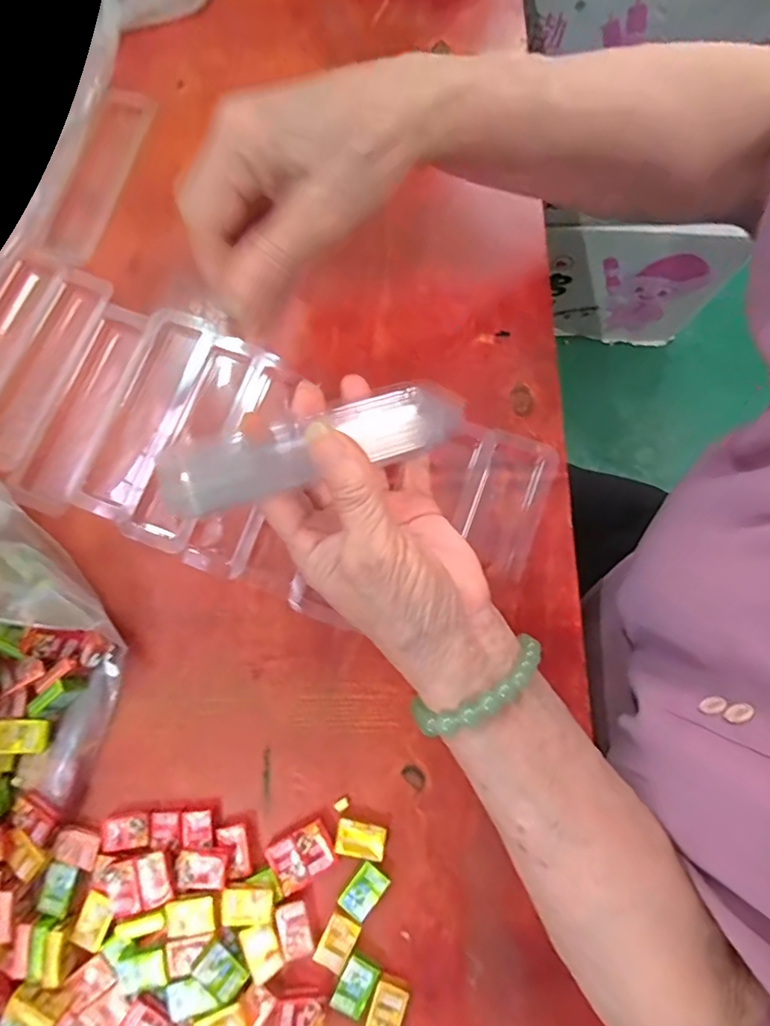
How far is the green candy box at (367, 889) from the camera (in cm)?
26.0
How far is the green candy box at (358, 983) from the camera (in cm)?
25.1
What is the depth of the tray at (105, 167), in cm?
34.8
